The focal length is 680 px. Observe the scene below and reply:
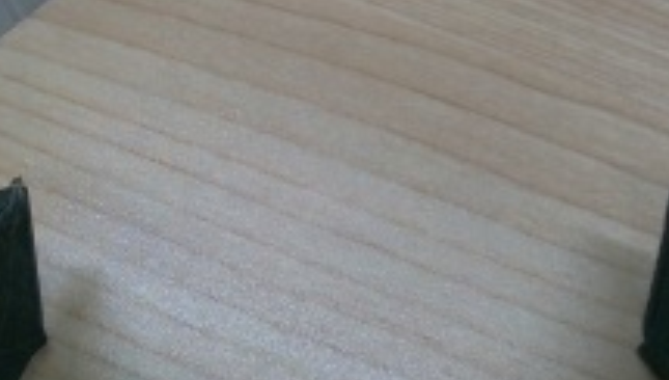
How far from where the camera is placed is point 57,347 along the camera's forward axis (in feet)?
0.315

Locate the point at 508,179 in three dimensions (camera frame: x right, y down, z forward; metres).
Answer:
(0.028, -0.002, 0.110)

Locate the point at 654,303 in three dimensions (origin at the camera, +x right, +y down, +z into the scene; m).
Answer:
(0.042, 0.015, 0.094)

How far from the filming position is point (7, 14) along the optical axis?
0.115m

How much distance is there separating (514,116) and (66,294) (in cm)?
7.7

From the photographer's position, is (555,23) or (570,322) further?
(555,23)

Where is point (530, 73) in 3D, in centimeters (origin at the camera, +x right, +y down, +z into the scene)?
(3.3, -2.0, 11.9)

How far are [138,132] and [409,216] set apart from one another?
0.153 ft

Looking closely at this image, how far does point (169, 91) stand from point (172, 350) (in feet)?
0.144

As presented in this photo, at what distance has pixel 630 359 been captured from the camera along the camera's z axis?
9.9 cm

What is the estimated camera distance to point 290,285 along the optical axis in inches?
4.00

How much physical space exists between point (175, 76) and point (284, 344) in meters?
0.050

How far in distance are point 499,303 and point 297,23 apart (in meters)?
0.059

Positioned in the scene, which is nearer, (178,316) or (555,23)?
(178,316)

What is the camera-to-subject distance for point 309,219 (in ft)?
0.348

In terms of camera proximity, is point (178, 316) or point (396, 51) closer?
point (178, 316)

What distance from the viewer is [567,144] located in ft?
0.371

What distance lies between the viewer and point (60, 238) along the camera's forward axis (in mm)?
103

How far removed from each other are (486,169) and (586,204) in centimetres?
1.6

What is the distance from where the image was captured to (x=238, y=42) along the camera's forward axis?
11.9 centimetres

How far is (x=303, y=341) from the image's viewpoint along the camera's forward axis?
9.8 centimetres
